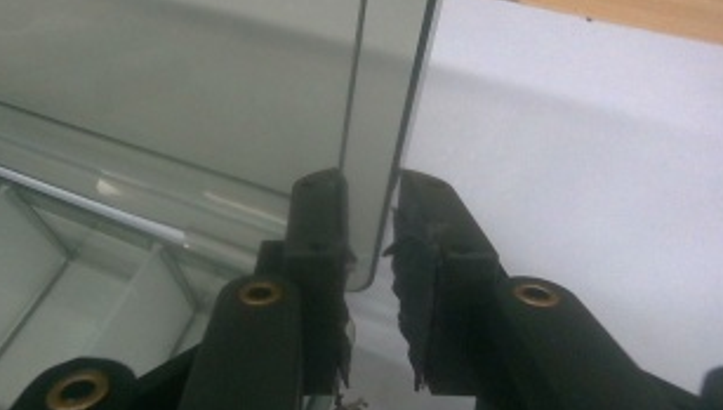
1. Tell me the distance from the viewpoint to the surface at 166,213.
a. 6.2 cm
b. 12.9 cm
b. 12.9 cm
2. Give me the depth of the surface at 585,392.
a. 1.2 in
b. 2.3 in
b. 2.3 in
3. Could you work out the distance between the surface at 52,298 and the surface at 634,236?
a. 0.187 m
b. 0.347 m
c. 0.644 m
a. 0.187 m
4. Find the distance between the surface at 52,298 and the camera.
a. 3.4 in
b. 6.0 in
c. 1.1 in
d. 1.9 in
b. 6.0 in
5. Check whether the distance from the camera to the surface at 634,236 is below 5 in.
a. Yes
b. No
b. No
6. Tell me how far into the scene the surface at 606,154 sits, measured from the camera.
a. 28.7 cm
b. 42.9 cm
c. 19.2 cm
c. 19.2 cm
